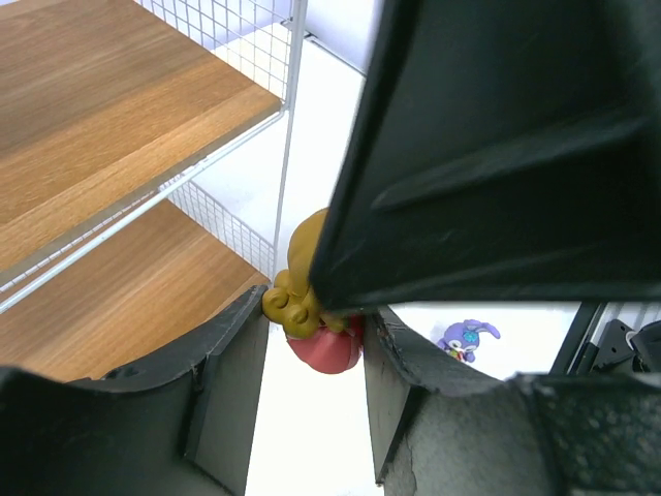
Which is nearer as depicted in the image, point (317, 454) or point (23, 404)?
point (23, 404)

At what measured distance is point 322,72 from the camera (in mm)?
722

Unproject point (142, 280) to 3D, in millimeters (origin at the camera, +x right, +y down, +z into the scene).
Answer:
(-200, 30, 433)

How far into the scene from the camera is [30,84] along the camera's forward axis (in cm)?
23.6

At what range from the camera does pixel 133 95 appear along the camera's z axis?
245 mm

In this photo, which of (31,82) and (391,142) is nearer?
(391,142)

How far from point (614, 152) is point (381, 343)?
5.8cm

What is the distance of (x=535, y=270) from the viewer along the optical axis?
0.256 feet

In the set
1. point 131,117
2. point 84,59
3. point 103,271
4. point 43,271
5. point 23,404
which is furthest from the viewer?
point 103,271

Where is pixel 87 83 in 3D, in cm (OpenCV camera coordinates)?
(-14.7, -10.3, 24.4)

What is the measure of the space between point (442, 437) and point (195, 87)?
26.3cm

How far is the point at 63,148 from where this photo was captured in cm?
21.6

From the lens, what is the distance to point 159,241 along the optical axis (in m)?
0.46

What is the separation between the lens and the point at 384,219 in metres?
0.09

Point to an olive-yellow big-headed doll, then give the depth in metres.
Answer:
(302,272), 0.117 metres

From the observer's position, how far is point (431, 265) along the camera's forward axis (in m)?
0.09

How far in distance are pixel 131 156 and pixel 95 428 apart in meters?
0.20
